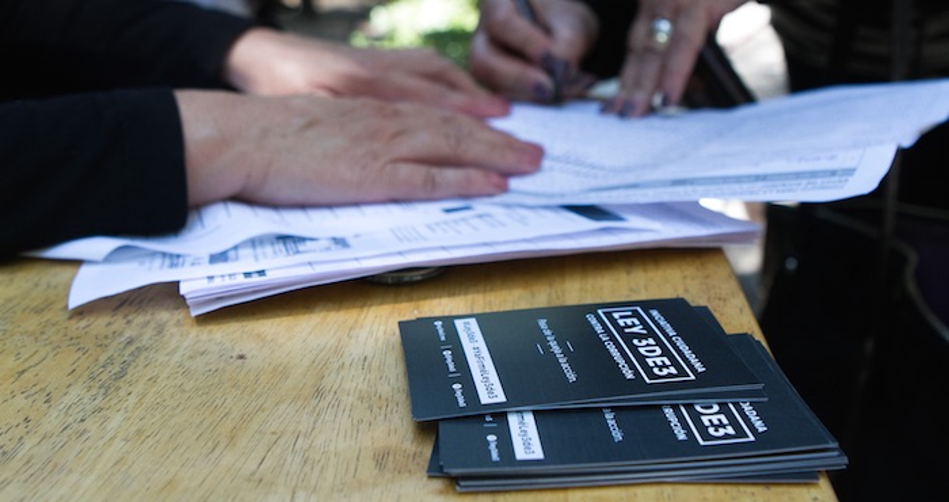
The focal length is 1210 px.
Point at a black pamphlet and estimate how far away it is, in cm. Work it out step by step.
Pixel: (641, 441)
Edge pixels: (434, 457), (824, 429)
Size in the image = sqrt((824 - 434)**2 + (457 - 429)**2) = 391 px
Real size ~ 13.1 cm
Depth = focal length * real size / size in the image = 1210 * 13.1 / 391 = 40.5 cm
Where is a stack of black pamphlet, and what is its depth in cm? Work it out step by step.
Pixel: (608, 400)
Edge pixels: (408, 380), (835, 441)
Size in the image = sqrt((835 - 408)**2 + (441 - 380)**2) = 431 px
Real size ~ 15.0 cm
Depth = focal length * real size / size in the image = 1210 * 15.0 / 431 = 42.1 cm
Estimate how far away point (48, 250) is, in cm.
57.2
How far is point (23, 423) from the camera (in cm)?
43.9
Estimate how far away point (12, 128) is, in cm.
56.3
